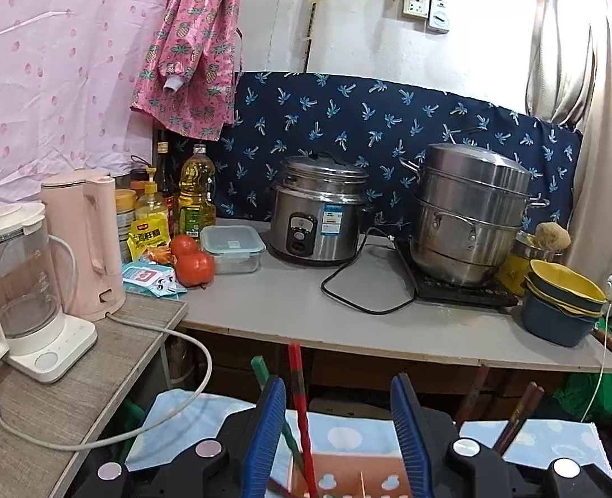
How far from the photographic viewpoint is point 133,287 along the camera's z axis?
24.44 inches

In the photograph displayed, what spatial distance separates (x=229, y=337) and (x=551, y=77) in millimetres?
1308

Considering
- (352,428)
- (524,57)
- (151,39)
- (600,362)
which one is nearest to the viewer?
(352,428)

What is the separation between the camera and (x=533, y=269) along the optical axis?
0.672 m

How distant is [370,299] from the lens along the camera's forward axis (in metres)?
0.750

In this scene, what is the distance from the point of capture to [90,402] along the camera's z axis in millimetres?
347

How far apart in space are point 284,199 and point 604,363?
0.902 meters

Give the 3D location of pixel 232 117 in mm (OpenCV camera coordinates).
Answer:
(-238, -422, 1023)

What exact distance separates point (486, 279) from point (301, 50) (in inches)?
36.70

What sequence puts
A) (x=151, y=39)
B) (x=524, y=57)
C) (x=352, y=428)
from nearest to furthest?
(x=352, y=428) → (x=151, y=39) → (x=524, y=57)

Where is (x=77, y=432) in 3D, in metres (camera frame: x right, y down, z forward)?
(-0.278, 0.201, 0.297)

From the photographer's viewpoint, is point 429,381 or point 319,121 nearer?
point 429,381

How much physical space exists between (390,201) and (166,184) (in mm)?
702

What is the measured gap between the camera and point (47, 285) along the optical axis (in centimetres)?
39.1

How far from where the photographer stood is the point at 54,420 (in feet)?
0.987

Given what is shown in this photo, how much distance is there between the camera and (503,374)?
0.723 meters

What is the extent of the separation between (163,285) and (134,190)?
0.983ft

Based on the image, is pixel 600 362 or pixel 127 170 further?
pixel 127 170

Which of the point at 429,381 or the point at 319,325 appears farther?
the point at 429,381

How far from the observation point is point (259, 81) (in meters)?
0.998

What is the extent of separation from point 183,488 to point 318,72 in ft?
3.950

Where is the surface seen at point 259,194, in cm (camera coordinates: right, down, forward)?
(-16.0, -18.8, 116.2)

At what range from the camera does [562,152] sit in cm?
89.4
